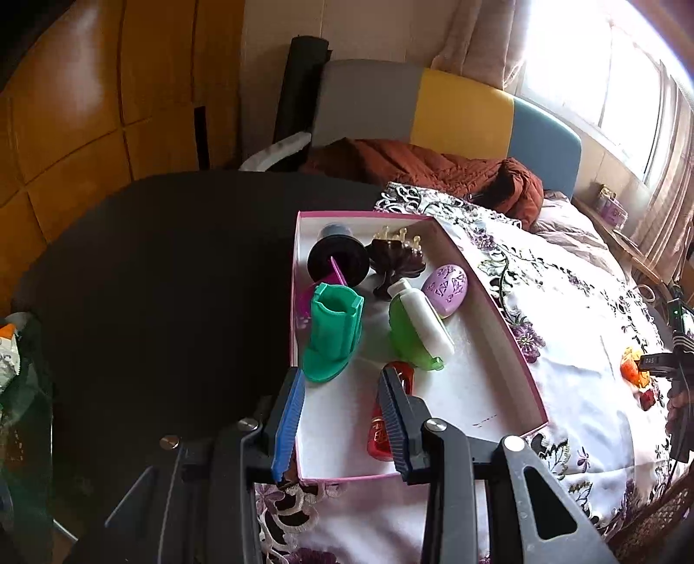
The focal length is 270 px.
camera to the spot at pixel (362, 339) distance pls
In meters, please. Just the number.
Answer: 0.231
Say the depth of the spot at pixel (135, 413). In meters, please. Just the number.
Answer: 0.160
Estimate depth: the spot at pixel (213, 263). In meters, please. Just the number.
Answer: 0.295
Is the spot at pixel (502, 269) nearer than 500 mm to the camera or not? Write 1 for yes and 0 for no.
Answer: 1
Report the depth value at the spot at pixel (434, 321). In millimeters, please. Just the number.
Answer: 183
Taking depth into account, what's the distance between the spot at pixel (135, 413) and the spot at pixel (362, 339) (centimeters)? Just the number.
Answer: 21.3
